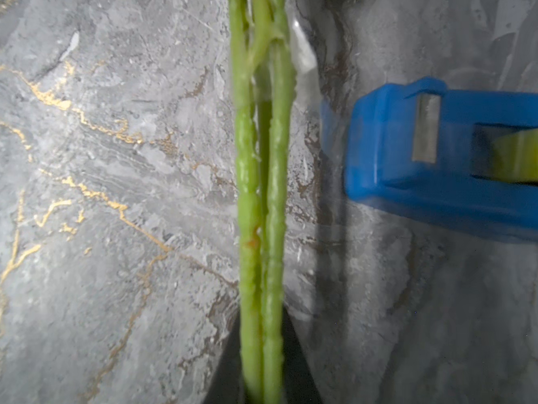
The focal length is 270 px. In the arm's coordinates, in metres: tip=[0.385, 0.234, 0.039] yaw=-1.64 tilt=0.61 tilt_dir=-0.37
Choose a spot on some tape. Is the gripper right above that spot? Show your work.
Tape: pixel (526, 162)
Going straight down, the gripper lands at: (251, 295)
Offset right in the picture: about 0.098 m
Offset up in the picture: about 0.054 m
Picture right, in the arm's axes = (cos(yaw), sin(yaw)) = (cos(-1.64), sin(-1.64)) = (-0.069, -0.998)
Picture up, in the arm's axes = (-sin(yaw), cos(yaw)) = (0.998, -0.069)
Move = offset right * picture right + offset up * picture up = 0.098 * (-0.069, -0.998) + 0.054 * (0.998, -0.069) = (0.047, -0.102) m
Goal = tip + move = (0.385, 0.234) + (0.047, -0.102) = (0.432, 0.132) m
Length of the move = sqrt(0.047^2 + (-0.102)^2) = 0.112 m
Lined up (within 0.02 m)? 0.112 >= 0.02, so no
